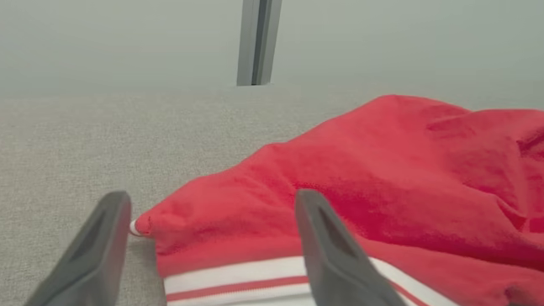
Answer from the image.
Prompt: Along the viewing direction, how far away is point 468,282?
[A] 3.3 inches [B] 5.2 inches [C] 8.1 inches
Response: C

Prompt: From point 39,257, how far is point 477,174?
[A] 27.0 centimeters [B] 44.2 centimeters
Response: A

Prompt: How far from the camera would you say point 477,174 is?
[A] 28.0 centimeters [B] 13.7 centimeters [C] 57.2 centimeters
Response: A

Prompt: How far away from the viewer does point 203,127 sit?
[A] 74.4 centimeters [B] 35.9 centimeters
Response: B

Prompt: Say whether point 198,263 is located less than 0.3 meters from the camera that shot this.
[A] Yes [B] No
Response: A

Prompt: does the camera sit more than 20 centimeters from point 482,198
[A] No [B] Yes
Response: B

